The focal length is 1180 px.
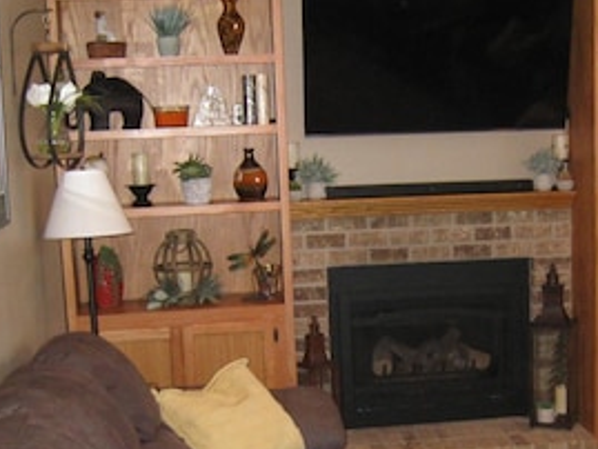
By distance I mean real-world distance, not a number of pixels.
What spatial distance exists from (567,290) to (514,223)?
1.54ft

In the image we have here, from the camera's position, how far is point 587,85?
18.7 ft

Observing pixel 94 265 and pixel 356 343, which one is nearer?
pixel 94 265

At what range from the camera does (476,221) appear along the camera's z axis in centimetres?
595

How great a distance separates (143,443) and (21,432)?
980 mm

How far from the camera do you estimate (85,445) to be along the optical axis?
110 inches

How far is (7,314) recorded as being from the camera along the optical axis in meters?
3.84

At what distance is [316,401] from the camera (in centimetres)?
427

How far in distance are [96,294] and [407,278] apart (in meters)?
1.55

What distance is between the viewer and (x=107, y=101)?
552 cm

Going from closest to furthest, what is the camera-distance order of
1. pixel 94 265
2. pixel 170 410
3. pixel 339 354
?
pixel 170 410, pixel 94 265, pixel 339 354

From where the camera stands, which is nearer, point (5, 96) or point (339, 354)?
point (5, 96)

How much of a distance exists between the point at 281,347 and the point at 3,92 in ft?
6.66

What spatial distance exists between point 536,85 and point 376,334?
4.89 ft

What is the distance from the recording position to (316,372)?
5.73 m

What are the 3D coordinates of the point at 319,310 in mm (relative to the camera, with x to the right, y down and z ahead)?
(102, 430, 5922)

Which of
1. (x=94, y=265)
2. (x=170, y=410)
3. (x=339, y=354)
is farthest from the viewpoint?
(x=339, y=354)

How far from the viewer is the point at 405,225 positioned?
591 cm

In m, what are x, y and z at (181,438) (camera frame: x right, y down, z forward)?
(-0.37, 0.68, 3.78)

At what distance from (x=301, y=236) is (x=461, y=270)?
0.84 meters

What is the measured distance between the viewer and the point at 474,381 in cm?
602

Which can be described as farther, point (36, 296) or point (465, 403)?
point (465, 403)

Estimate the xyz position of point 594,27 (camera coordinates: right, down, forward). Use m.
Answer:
(1.41, -0.94, 5.59)
